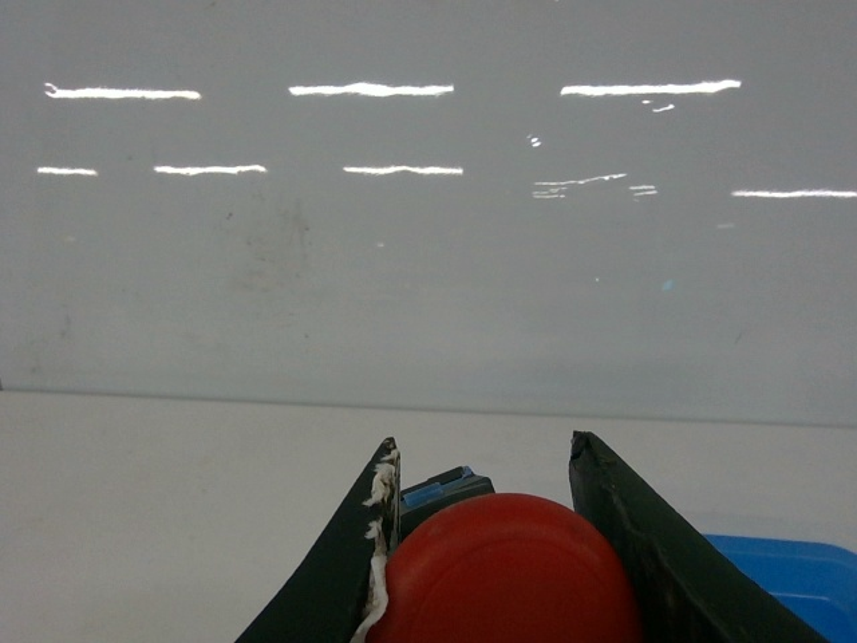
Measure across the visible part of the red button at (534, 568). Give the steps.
Actual span ≈ 3.1 cm
Edge pixels: (387, 568), (621, 568)
Apparent span = 621 − 387 = 234 px
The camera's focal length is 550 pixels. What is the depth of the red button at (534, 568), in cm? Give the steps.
Depth = focal length × actual span ÷ apparent span = 550 × 3.1 ÷ 234 = 7.3 cm
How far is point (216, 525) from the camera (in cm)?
43.7
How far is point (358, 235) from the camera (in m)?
0.52
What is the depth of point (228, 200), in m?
0.52
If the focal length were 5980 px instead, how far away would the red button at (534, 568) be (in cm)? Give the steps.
Depth = focal length × actual span ÷ apparent span = 5980 × 3.1 ÷ 234 = 79.2 cm
